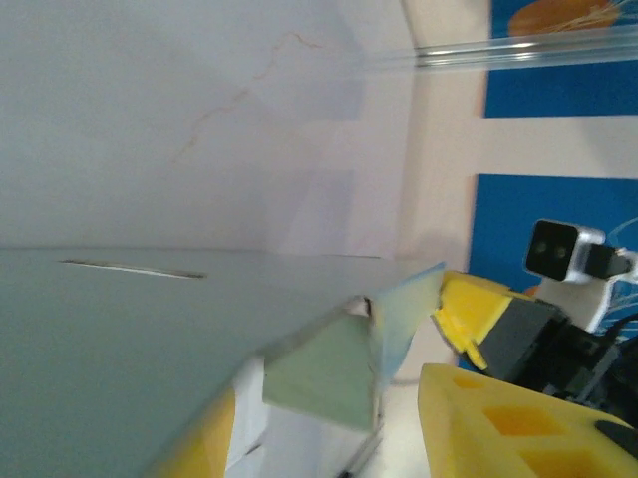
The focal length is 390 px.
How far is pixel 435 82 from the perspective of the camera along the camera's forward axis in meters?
0.798

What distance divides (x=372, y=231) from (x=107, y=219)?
43.8 cm

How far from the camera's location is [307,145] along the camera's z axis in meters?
0.359

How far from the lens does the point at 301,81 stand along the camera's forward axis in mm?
337

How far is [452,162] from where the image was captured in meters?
0.770

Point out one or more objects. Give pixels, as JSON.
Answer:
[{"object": "big grey-green panel", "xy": [150, 329]}]

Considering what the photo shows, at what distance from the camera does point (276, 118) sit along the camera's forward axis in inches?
12.00

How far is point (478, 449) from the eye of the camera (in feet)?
0.198

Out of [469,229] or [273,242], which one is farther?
[469,229]

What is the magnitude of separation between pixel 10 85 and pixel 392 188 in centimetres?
57.3

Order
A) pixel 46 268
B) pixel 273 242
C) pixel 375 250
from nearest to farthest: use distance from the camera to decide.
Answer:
pixel 46 268, pixel 273 242, pixel 375 250

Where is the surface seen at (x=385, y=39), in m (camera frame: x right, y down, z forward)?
(0.092, -0.281, 0.548)

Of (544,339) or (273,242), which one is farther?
(273,242)

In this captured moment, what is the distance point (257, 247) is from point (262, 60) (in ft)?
0.447

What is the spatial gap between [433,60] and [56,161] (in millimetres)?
784

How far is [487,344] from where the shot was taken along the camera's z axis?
0.775ft

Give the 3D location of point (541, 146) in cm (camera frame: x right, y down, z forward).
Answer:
(40.8, -16.8, 71.5)

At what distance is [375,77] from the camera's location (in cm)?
52.3
